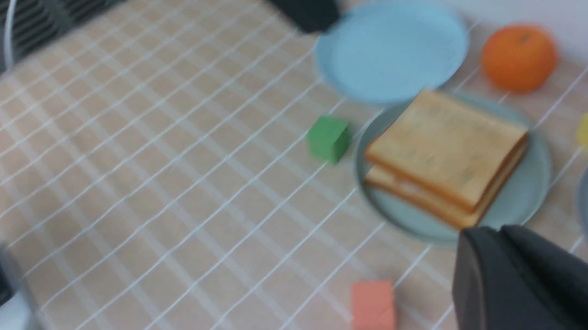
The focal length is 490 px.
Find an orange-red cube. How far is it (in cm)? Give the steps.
Location: (372, 292)
Edges: (352, 307), (394, 305)
Span in pixels = sqrt((394 - 352)**2 + (307 - 305)**2) = 42 px
Physical span ~ 3.4 cm
Depth = focal length * physical span / span in pixels = 490 * 3.4 / 42 = 39.7 cm
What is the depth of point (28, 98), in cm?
70.8
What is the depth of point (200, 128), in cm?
61.3
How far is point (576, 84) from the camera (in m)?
0.560
